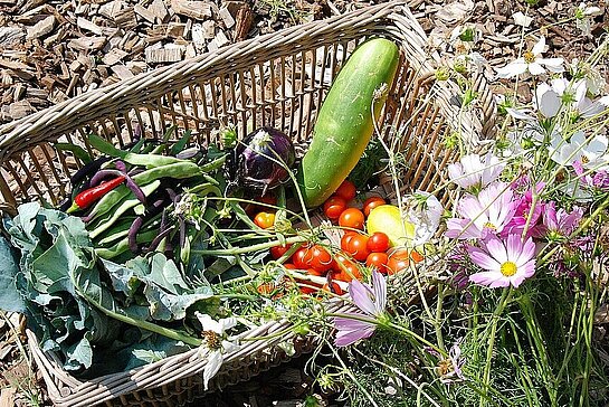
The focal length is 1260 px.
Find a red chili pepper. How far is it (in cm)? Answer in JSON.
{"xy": [94, 193], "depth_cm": 150.5}
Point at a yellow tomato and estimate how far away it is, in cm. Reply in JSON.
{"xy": [390, 225], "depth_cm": 163.1}
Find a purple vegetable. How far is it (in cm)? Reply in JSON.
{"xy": [264, 159], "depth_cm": 159.6}
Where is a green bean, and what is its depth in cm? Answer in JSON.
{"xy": [144, 180], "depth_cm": 151.7}
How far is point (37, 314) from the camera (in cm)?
142.7
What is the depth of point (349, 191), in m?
1.703
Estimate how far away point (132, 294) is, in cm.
145.2
